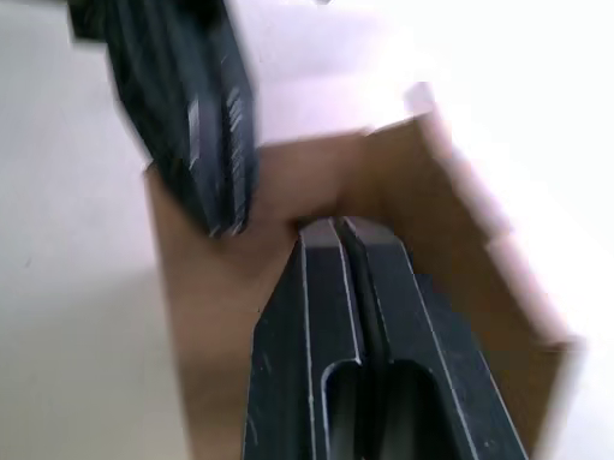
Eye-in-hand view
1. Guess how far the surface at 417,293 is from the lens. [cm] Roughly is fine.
The depth is 7cm.
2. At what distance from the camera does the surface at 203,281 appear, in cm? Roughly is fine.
Roughly 11cm.
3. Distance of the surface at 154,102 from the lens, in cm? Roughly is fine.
Somewhere near 10cm.
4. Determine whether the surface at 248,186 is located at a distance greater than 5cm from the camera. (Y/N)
Y
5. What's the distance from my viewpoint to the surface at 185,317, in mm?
Roughly 104mm.
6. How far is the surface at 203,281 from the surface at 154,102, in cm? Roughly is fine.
Looks like 4cm.
